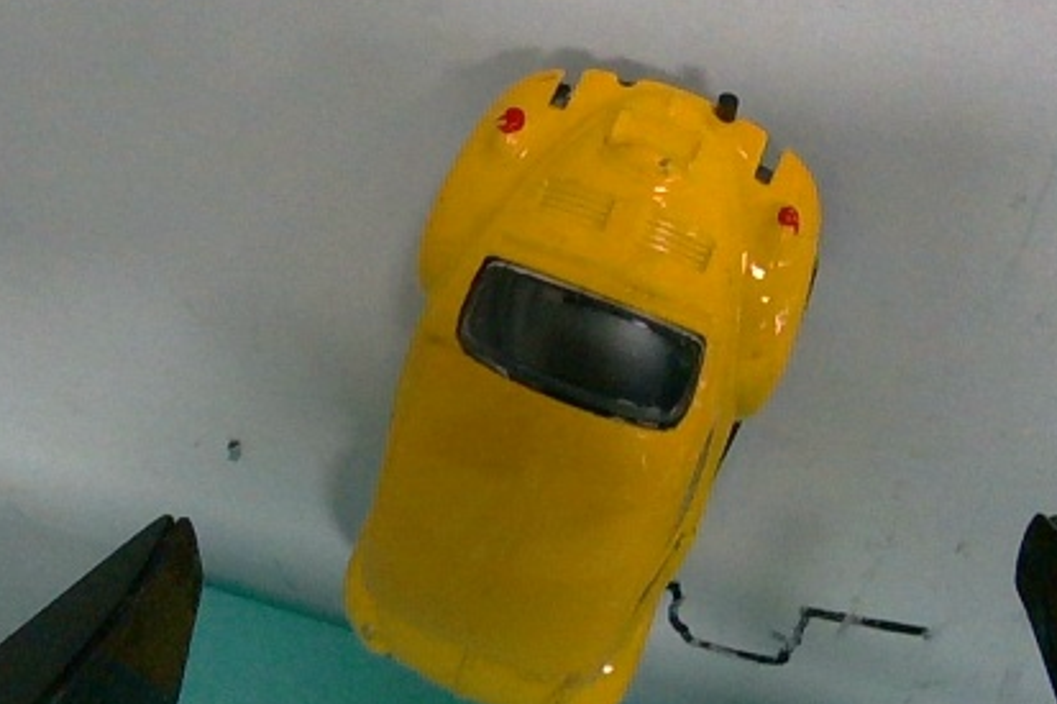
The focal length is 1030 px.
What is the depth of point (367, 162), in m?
0.144
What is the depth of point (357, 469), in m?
0.177
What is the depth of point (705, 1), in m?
0.120
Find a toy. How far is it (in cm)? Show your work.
Position in the image: (618, 257)
Opposite edges: (419, 328), (728, 446)
Size in the image = sqrt((728 - 419)**2 + (446 - 328)**2) = 331 px
True size ~ 3.7 cm
Depth = focal length * true size / size in the image = 1030 * 3.7 / 331 = 11.5 cm
